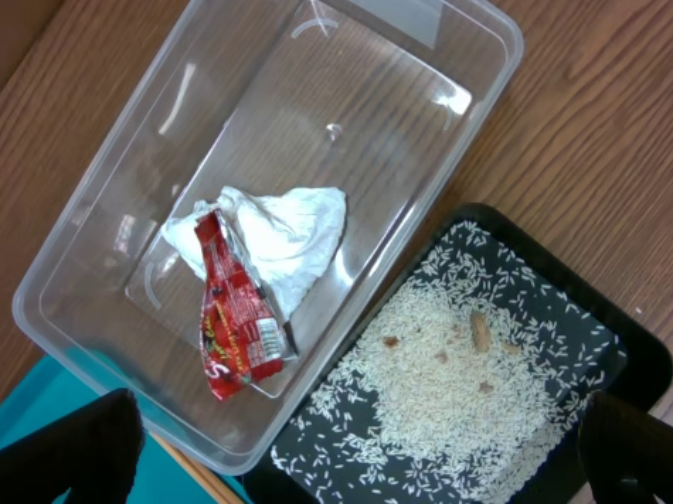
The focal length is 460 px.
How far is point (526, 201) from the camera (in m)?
0.352
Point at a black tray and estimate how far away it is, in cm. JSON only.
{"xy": [638, 385], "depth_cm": 32.4}
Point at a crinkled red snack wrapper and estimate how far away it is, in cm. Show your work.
Position in the image: (244, 343)
Opposite edges: (197, 226), (255, 381)
Span in the image = sqrt((255 - 197)**2 + (381 - 226)**2) = 165 px
Physical span ~ 12.5 cm
Depth = focal length * physical span / span in the image = 460 * 12.5 / 165 = 34.8 cm
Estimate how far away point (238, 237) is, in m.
0.336
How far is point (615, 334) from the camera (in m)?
0.341
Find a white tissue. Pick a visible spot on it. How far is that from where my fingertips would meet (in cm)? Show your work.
Where the fingertips would meet: at (357, 416), depth ~ 9.5 cm
White tissue: at (288, 225), depth ~ 34.7 cm
Forward = object depth - fingertip depth = 34.7 - 9.5 = 25.2 cm
Right of the fingertips ~ -5.3 cm
Down from the fingertips ~ -5.1 cm
Distance = sqrt(forward**2 + right**2 + down**2) = sqrt(25.2**2 + (-5.3)**2 + (-5.1)**2) = 26.3 cm
